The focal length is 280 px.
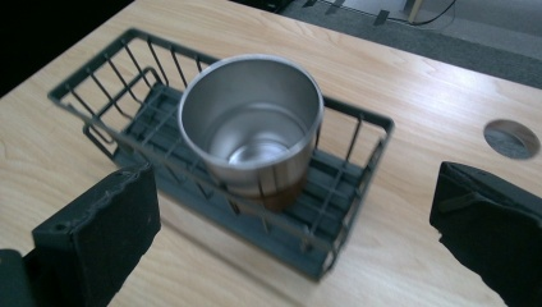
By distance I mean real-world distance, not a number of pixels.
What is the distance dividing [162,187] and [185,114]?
11.8 centimetres

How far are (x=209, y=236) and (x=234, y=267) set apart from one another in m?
0.036

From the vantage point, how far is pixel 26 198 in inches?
10.89

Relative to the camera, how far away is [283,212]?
8.78 inches

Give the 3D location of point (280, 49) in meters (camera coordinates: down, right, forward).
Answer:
(-0.139, 0.013, 0.372)

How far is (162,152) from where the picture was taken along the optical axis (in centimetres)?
26.5

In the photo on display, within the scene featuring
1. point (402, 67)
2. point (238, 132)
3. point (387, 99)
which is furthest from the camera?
point (402, 67)

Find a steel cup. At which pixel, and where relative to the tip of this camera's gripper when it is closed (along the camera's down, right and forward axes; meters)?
[252, 128], offset (-0.025, -0.023, 0.100)

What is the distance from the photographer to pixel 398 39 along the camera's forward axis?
4.348ft

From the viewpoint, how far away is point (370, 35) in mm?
1351

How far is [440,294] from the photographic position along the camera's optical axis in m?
0.210

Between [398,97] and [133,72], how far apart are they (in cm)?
33.5

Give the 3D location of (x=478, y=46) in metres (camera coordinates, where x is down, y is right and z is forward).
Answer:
(-0.488, 0.953, 1.262)

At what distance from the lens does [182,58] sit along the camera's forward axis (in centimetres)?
37.7

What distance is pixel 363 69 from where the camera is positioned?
342 mm

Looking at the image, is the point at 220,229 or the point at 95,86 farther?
the point at 95,86

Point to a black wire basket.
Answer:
(96,73)

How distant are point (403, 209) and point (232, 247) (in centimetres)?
15.5

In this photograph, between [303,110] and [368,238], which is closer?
[303,110]
